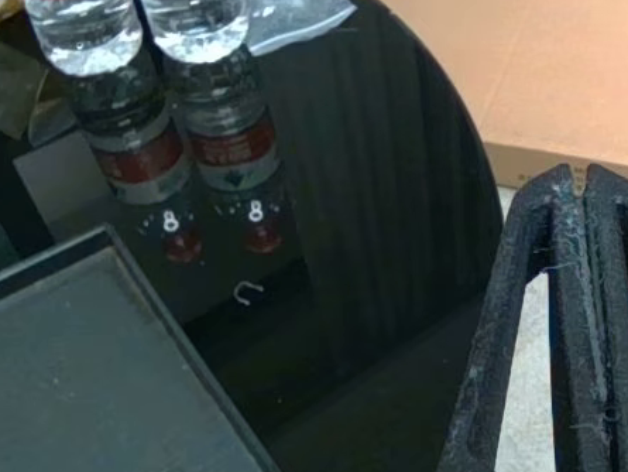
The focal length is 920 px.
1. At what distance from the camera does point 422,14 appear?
~133.2 cm
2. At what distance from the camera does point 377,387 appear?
~43.7 cm
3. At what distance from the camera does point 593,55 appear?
~122.2 cm
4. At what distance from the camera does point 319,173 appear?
~55.2 cm
